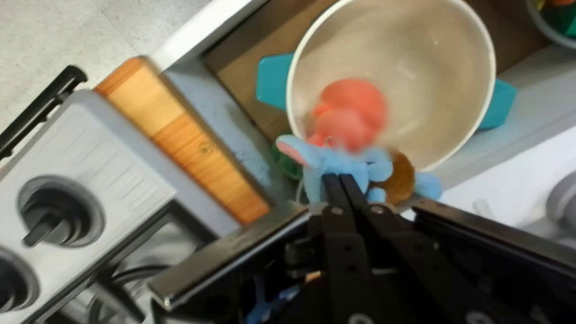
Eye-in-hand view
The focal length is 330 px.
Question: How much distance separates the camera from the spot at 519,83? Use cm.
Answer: 23.3 centimetres or so.

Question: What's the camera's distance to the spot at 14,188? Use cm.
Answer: It's roughly 18.4 centimetres from the lens.

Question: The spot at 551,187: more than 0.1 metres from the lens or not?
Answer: Yes.

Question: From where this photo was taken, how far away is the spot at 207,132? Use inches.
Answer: Approximately 7.4 inches.

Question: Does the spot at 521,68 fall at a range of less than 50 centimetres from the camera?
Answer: Yes.

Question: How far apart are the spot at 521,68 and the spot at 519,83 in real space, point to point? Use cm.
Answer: That's roughly 2.2 centimetres.

